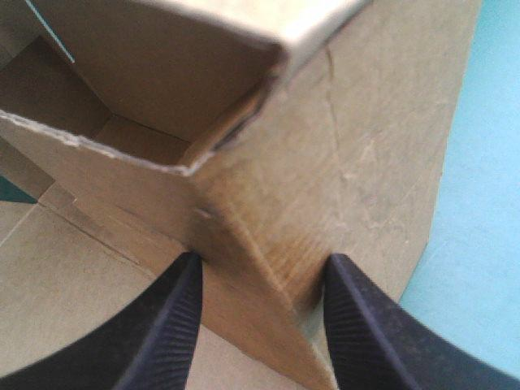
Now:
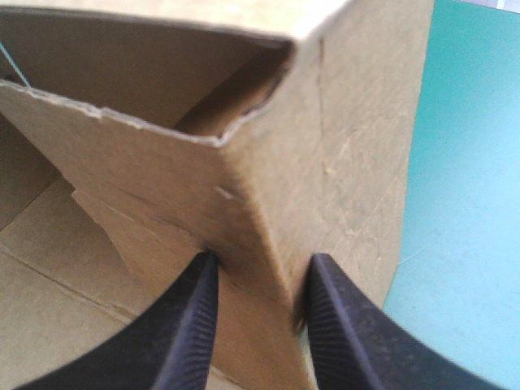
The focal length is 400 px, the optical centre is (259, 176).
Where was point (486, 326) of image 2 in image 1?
[505, 221]
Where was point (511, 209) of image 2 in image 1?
out of view
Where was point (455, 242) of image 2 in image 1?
[472, 150]
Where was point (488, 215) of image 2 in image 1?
[503, 122]
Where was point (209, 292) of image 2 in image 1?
on the gripper
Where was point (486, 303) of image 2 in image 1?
[504, 202]
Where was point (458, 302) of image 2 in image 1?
[478, 204]
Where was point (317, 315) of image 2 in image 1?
on the gripper
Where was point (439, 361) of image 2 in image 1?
on the gripper
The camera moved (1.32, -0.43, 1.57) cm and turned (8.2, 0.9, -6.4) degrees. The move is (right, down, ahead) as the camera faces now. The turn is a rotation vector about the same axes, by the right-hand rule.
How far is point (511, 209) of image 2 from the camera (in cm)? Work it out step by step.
Same point in image 1: out of view, so can't triangulate
Depth ~ 25.9 cm
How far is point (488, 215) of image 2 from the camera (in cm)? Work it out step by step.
Same point in image 1: (503, 122)
Lens distortion: small
Without the rotation = (503, 122) rotated by (-8.2, -0.9, 6.4) degrees = (495, 206)
Parallax in y = 206 - 215 = -9 px, too small to triangulate
Depth ~ 25.8 cm
